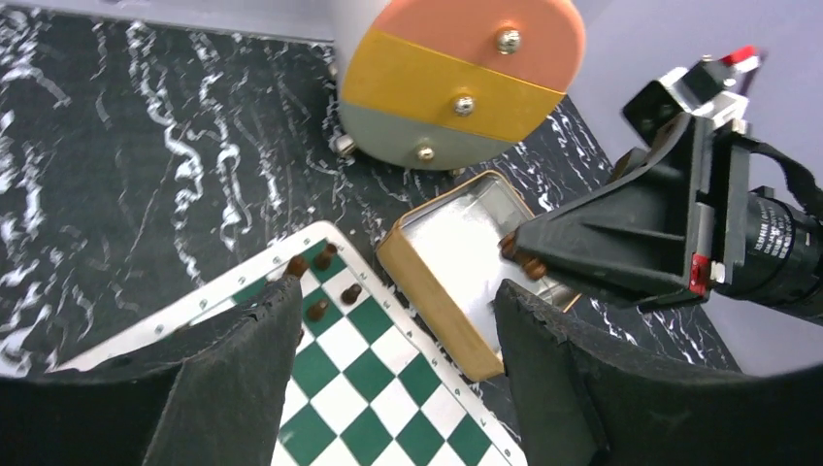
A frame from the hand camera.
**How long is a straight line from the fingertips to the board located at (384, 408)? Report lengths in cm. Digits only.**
25.8

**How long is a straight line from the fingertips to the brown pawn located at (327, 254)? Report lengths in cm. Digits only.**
24.9

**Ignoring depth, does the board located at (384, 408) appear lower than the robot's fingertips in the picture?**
yes

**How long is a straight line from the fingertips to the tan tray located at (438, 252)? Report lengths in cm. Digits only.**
33.5

